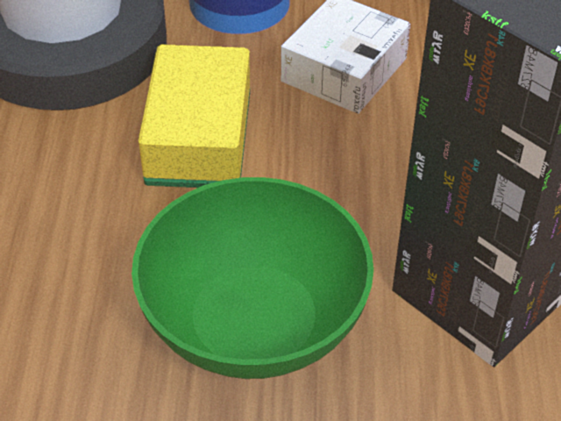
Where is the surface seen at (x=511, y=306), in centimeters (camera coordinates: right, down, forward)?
(10.8, 4.5, 50.4)

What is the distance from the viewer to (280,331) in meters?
0.55

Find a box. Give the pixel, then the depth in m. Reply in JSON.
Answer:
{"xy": [344, 53], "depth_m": 0.661}

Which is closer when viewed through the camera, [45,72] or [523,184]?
[523,184]

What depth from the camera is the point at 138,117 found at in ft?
2.18

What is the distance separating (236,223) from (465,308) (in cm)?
13.1

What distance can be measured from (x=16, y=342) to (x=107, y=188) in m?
0.12

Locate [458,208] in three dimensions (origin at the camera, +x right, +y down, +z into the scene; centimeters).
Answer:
(8.1, -0.1, 49.3)

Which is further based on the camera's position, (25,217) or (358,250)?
(25,217)

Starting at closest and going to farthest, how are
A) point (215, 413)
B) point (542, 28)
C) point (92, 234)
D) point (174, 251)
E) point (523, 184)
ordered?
point (542, 28) < point (523, 184) < point (215, 413) < point (174, 251) < point (92, 234)

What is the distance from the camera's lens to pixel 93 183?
62.7cm

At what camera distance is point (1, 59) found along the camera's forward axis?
0.65 m

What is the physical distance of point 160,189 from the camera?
2.047 ft

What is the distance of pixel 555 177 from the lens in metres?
0.45

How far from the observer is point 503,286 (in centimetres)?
49.9

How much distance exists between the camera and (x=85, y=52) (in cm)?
65.3

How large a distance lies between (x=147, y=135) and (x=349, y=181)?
121 millimetres

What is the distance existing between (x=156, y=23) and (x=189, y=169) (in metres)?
0.12
